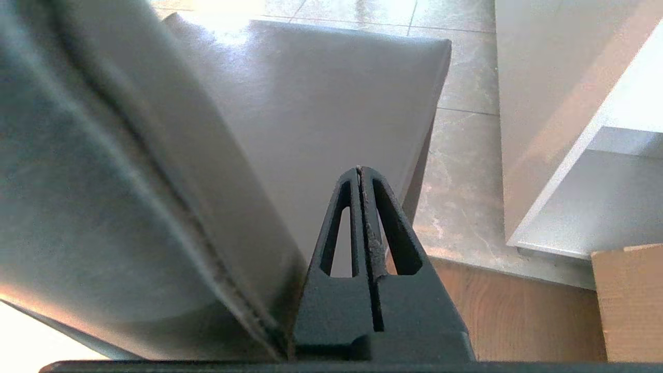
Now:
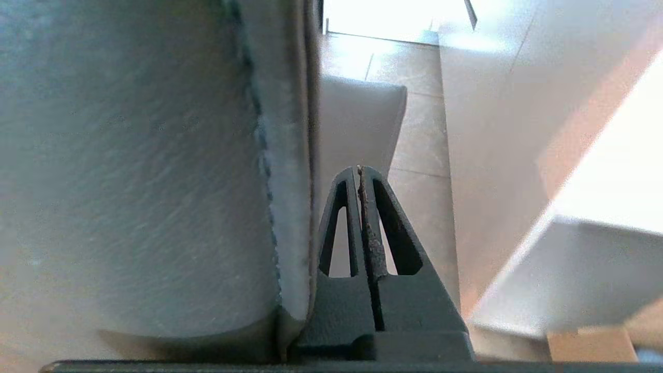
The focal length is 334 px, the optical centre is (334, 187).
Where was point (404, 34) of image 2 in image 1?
out of view
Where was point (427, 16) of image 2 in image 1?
out of view
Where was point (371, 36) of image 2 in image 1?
out of view
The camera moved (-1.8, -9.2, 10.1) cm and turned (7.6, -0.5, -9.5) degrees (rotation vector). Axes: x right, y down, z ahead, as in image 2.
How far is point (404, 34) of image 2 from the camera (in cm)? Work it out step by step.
Match in image 1: out of view, so can't triangulate
Depth: about 195.6 cm
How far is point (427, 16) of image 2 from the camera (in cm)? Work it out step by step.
Match in image 1: out of view, so can't triangulate
Depth: about 186.9 cm
